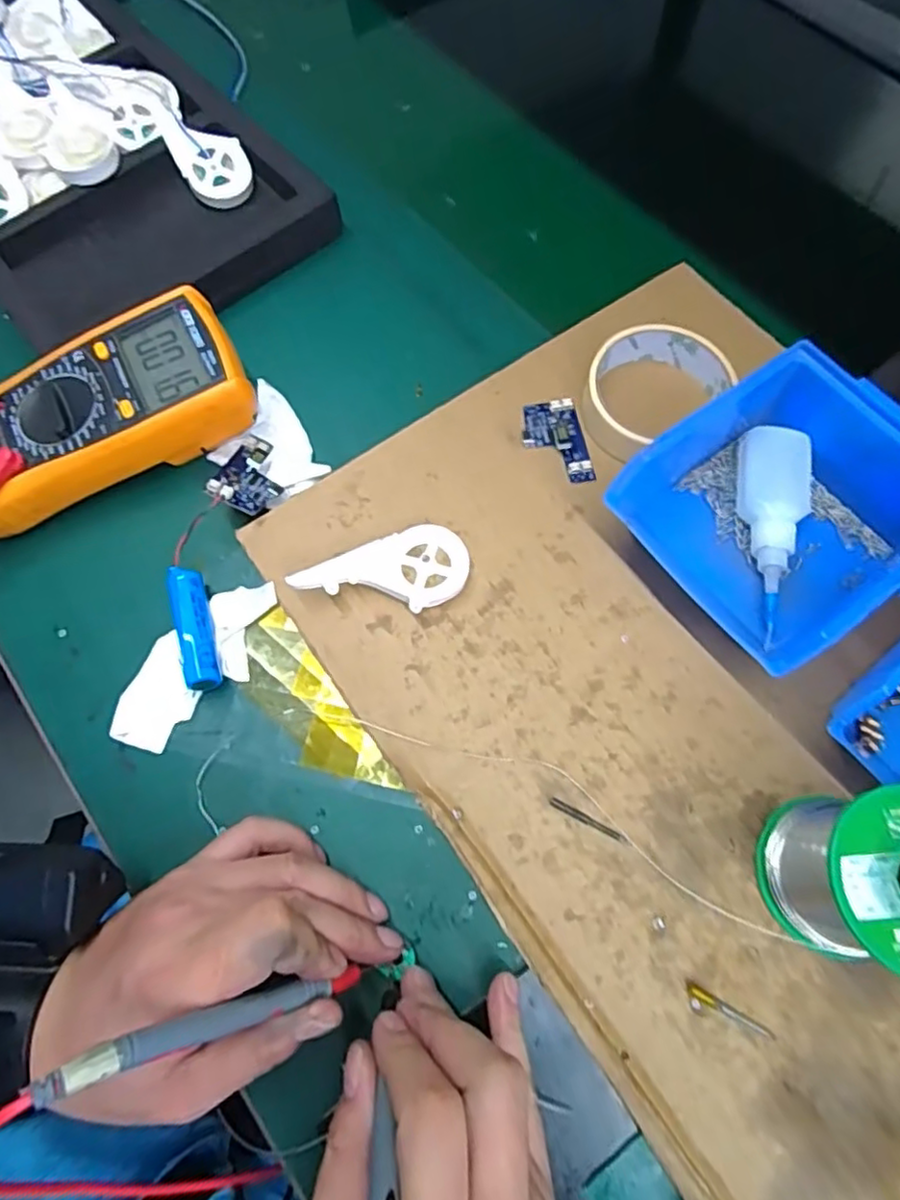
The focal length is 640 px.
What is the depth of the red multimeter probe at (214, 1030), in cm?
23.4
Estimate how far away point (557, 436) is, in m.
0.38
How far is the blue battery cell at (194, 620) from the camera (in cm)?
34.9
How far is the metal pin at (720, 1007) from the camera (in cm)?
28.0
